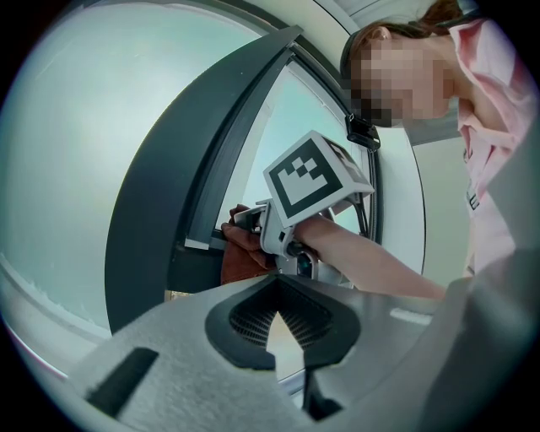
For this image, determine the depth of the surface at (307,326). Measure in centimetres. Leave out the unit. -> 6.9
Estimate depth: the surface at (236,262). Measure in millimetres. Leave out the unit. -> 165
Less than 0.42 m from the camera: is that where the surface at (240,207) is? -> yep
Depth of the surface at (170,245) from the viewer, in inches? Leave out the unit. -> 4.5
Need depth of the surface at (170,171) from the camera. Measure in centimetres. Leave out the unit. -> 11.5
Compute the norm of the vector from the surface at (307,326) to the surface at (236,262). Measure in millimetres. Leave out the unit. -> 122
